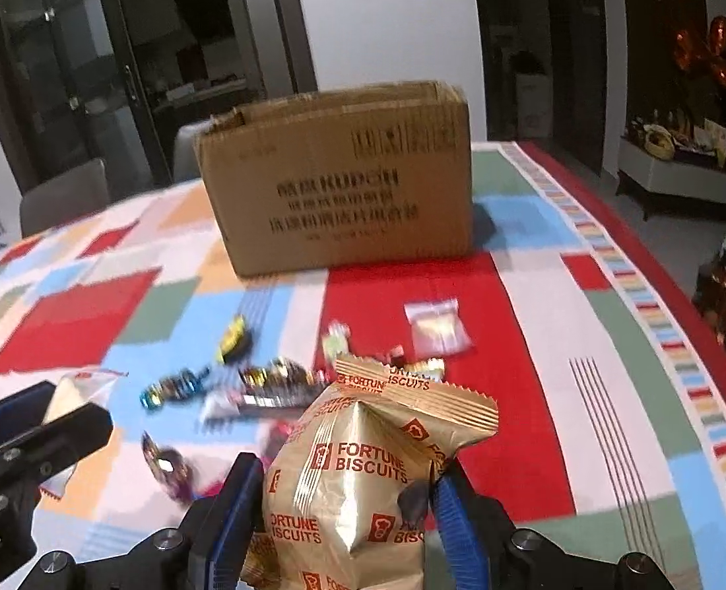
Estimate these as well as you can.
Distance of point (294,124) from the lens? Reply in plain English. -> The camera sees point (294,124) at a depth of 303 mm.
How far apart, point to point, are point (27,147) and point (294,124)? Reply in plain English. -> Straight-line distance, point (27,147) to point (294,124): 2077 mm.
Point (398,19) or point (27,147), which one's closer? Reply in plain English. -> Comparing point (27,147) and point (398,19), the smaller distance from the camera belongs to point (398,19).
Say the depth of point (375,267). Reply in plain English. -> By my estimate, point (375,267) is 384 mm from the camera.
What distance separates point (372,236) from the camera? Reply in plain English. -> Point (372,236) appears at a camera distance of 366 mm.
